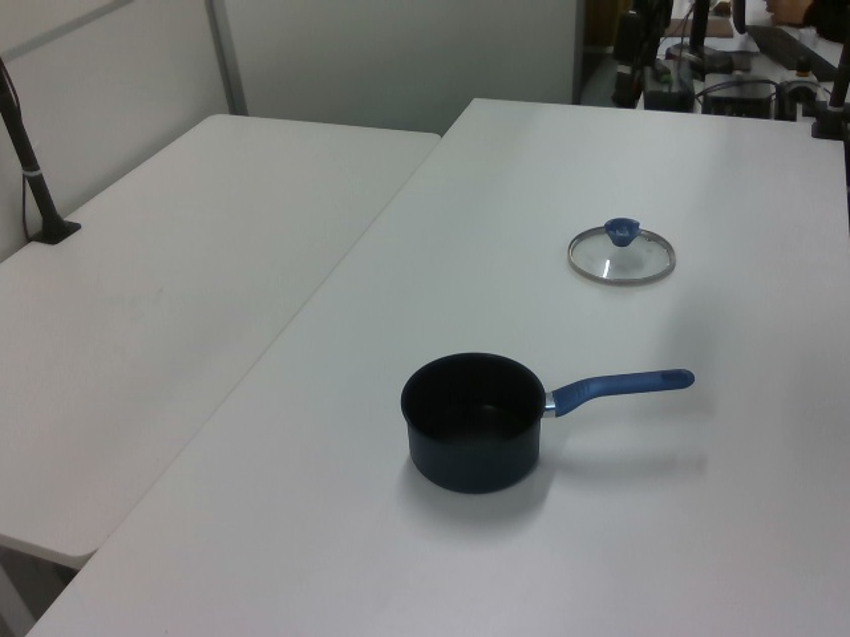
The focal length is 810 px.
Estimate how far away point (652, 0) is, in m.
0.99
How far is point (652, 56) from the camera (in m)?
1.09
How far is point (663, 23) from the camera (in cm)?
104.5
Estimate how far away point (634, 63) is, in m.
1.01
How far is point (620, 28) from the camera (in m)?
0.98
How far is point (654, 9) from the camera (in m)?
1.01
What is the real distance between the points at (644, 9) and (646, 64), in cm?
12.9
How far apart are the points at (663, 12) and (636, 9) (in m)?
0.05
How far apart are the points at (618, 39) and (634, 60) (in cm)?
3.3
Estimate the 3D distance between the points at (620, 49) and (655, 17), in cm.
5.4
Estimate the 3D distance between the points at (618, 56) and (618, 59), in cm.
0.3
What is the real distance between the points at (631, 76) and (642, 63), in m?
0.10
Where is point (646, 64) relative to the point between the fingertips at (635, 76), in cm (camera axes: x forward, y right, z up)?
2.8, 2.2, 2.5
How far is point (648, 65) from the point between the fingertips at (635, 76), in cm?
4.3
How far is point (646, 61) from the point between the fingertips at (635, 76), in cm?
4.3
